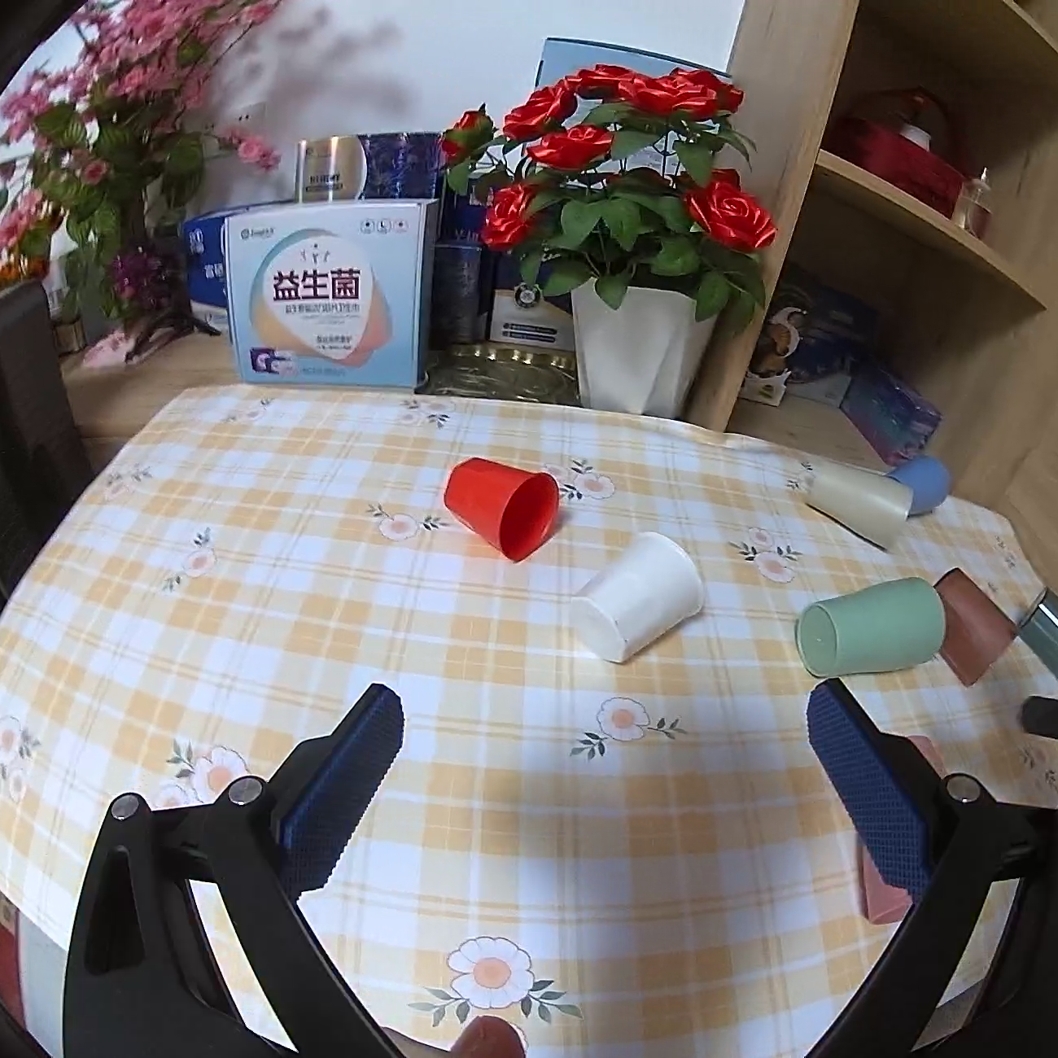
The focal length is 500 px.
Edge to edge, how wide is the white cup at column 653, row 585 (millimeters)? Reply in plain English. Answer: The physical width of the white cup at column 653, row 585 comes out to 53 millimeters.
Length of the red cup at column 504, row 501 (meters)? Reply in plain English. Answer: The longest measurement of the red cup at column 504, row 501 is around 0.083 meters.
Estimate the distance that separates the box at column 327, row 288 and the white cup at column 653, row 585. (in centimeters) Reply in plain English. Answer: The estimated distance from the white cup at column 653, row 585 to the box at column 327, row 288 is 50.7 centimeters.
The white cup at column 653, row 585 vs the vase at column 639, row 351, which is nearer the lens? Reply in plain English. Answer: Between the white cup at column 653, row 585 and the vase at column 639, row 351, the lens is nearest to the white cup.
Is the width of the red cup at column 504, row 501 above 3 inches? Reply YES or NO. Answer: NO
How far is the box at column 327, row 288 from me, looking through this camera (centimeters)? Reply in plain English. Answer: The estimated depth of the box at column 327, row 288 from the camera is 46.8 centimeters.
